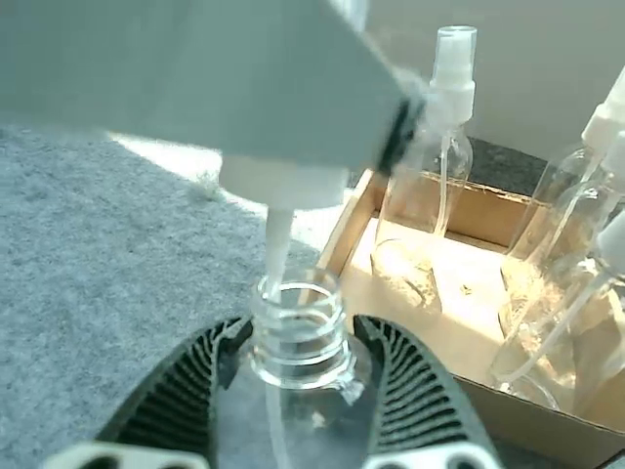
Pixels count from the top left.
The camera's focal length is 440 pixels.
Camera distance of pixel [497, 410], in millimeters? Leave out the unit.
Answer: 190
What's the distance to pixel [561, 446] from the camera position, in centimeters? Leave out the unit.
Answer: 18.9
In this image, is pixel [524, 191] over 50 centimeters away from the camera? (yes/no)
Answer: no
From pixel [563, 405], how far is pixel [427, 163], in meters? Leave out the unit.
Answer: 0.138
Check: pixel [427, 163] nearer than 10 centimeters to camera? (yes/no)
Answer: no
